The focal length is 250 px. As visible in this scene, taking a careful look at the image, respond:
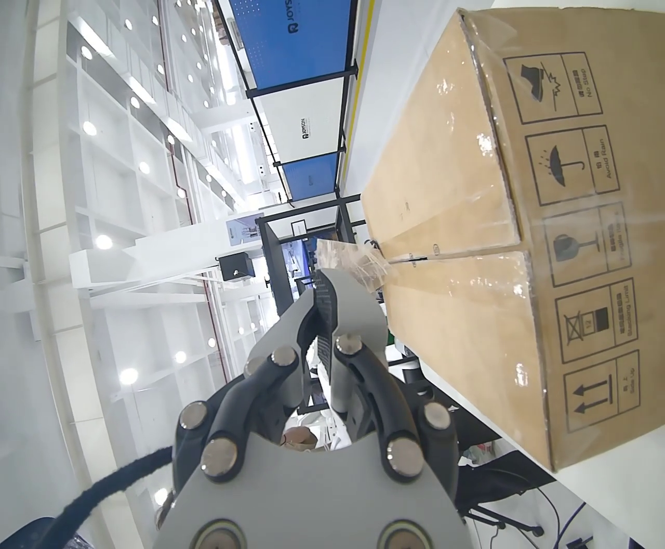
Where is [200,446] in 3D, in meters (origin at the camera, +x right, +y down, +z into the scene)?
(-0.031, 0.043, 0.063)

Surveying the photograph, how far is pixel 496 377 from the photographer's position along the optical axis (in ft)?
0.508

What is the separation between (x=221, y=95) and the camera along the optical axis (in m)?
5.336

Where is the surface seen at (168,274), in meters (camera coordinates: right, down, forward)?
(-2.285, -0.031, 3.653)

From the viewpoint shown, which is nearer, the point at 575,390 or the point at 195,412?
the point at 195,412

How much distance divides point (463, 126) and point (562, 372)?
13.9 centimetres

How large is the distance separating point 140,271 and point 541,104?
178.28 inches

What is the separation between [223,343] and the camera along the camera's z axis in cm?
480.6

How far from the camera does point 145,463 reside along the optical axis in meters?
0.073

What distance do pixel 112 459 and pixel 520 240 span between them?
3.531m

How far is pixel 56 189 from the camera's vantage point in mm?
2784

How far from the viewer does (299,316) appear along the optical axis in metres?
0.104

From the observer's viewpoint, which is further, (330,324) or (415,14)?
(415,14)

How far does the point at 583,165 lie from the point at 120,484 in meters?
0.230

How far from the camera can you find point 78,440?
7.532 ft

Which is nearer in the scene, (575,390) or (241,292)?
(575,390)

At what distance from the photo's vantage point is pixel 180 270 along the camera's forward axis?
144.40 inches
